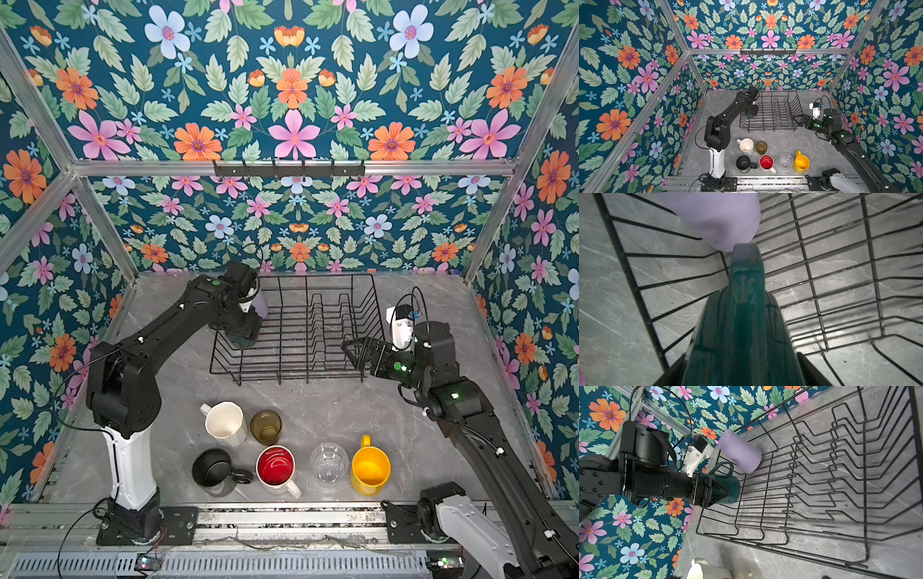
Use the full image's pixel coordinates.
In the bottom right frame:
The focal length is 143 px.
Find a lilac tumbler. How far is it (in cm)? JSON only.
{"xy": [738, 451], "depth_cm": 43.0}
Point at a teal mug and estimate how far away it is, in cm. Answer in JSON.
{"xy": [730, 487], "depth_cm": 39.8}
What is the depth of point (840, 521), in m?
0.287
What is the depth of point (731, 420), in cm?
65.7
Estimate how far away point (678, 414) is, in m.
0.713
